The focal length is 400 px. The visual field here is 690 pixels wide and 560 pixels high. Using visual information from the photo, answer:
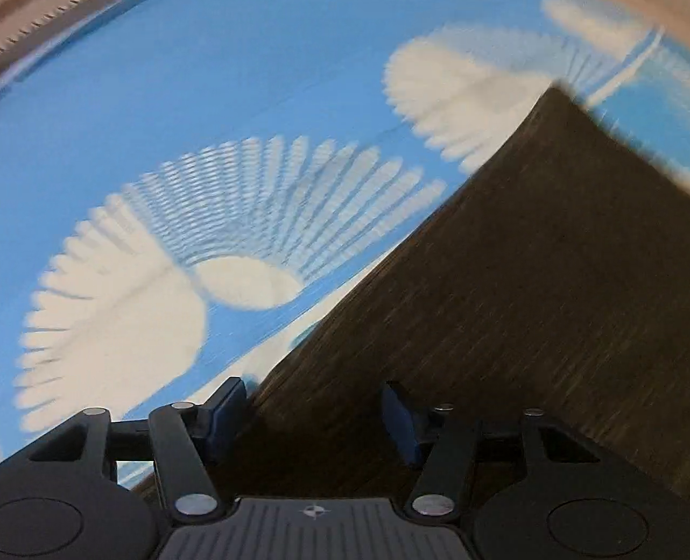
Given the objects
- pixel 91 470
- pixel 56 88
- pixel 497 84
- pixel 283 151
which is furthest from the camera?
pixel 56 88

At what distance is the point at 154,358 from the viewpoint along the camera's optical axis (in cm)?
17.9

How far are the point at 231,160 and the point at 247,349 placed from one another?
13.3 cm

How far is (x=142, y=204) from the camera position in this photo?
235 mm

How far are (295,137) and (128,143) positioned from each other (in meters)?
0.136

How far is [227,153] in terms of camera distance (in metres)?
0.253

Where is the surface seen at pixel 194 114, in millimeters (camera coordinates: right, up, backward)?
(-116, 131, -283)

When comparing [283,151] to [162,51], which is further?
[162,51]

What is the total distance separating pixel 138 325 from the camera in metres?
0.189

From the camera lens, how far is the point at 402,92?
28.2 cm

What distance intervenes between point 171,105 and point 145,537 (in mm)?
331

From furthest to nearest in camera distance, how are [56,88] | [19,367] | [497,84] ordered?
[56,88]
[497,84]
[19,367]

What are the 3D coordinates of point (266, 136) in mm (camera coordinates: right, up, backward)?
(-52, 98, -260)

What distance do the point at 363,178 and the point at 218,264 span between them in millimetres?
97

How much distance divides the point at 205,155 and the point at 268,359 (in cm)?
15.6

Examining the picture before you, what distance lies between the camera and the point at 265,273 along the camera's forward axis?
20.2 centimetres

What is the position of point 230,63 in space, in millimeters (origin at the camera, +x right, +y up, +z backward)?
(-102, 200, -324)

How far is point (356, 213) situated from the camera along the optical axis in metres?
0.220

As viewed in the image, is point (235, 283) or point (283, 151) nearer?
point (235, 283)

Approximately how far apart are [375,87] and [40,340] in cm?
29.0

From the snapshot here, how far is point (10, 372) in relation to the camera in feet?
0.572

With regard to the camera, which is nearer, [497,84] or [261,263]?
[261,263]

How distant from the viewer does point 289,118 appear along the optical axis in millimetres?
269
